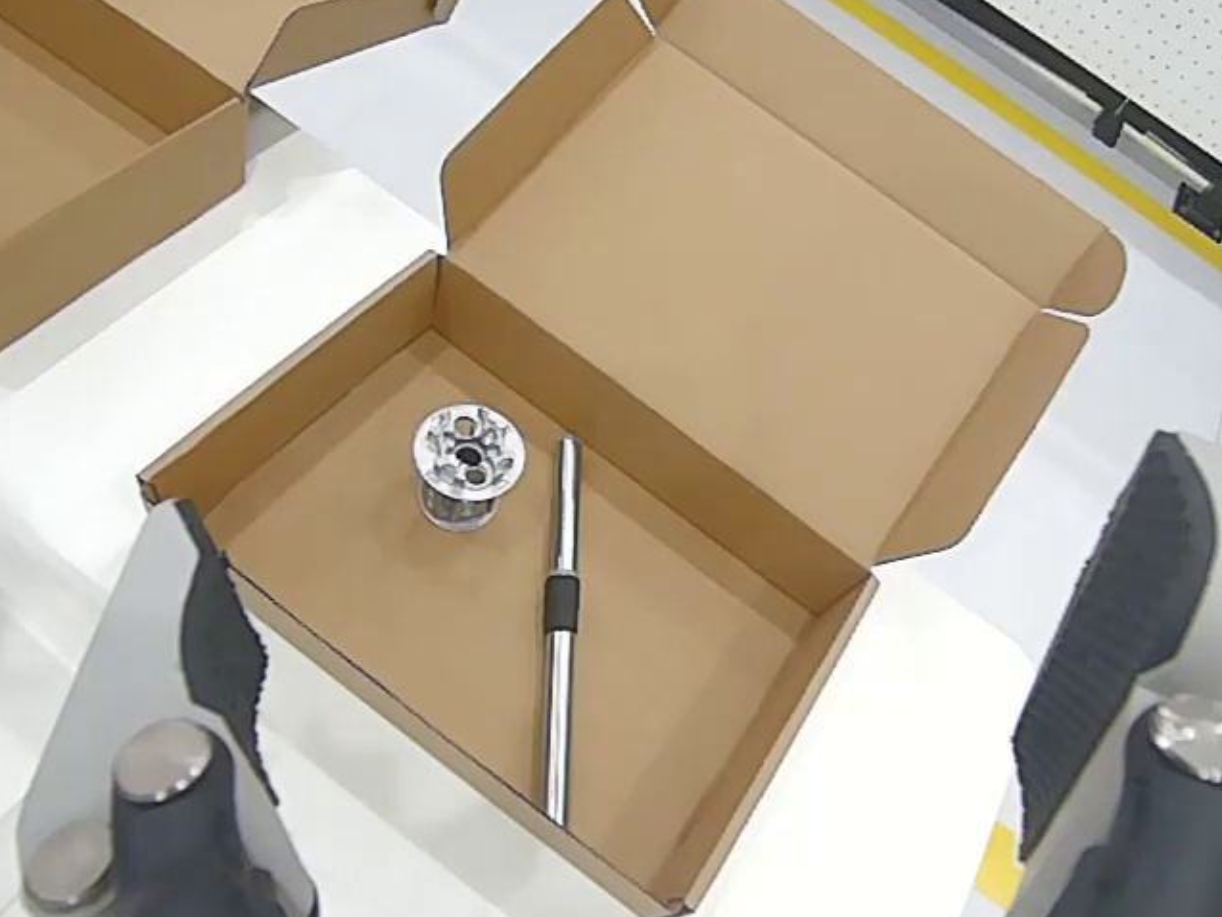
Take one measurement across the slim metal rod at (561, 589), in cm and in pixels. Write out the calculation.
Real span ~ 19.9 cm
Edges: (550, 817), (570, 436)
Span in pixels = sqrt((570 - 550)**2 + (817 - 436)**2) = 382 px
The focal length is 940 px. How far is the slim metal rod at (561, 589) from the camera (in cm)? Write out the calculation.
Depth = focal length * real span / span in pixels = 940 * 19.9 / 382 = 49.0 cm
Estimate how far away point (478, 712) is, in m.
0.469
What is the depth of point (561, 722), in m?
0.464
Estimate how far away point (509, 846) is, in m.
0.444
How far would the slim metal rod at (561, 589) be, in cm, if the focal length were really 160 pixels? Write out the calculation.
Depth = focal length * real span / span in pixels = 160 * 19.9 / 382 = 8.3 cm
